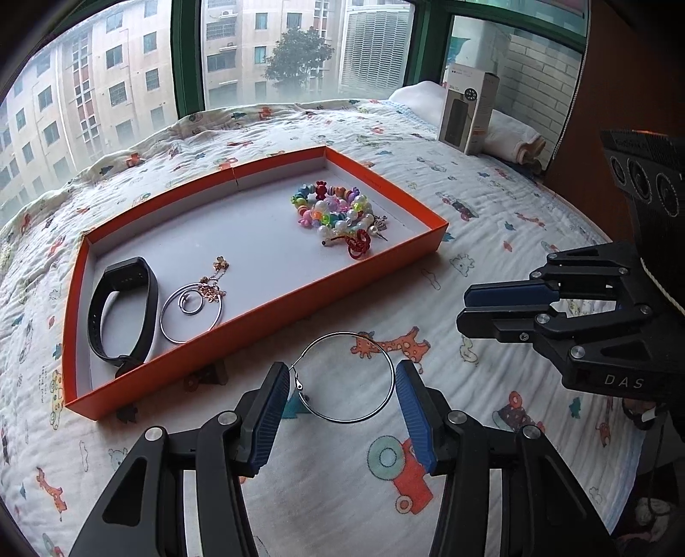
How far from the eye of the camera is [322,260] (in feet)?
0.638

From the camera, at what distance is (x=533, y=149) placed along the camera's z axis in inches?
15.25

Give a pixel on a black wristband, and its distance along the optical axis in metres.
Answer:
(122,309), 0.152 metres

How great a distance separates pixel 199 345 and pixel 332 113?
552 mm

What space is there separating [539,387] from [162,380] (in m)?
0.238

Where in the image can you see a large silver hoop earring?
[347, 377]

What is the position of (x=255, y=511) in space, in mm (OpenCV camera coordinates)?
(-42, 103, 90)

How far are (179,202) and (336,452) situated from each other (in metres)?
0.262

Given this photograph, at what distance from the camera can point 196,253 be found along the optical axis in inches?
7.55

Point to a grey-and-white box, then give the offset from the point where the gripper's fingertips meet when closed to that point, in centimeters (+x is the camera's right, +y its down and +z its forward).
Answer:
[469,112], offset (22.3, -36.4, 20.9)

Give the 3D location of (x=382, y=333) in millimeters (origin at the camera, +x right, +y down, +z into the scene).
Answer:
(24, 22, 160)

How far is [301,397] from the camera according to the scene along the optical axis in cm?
13.2

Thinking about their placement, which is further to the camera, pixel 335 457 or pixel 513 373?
pixel 513 373

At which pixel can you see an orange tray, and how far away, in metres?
[266,315], 0.136 metres

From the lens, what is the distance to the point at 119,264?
0.147 meters

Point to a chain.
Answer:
(211,291)

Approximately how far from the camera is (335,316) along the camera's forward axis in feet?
0.544

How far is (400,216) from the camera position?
231 mm

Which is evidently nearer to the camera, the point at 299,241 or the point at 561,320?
the point at 561,320

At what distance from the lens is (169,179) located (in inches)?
10.85

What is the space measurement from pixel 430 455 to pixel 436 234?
0.162 meters
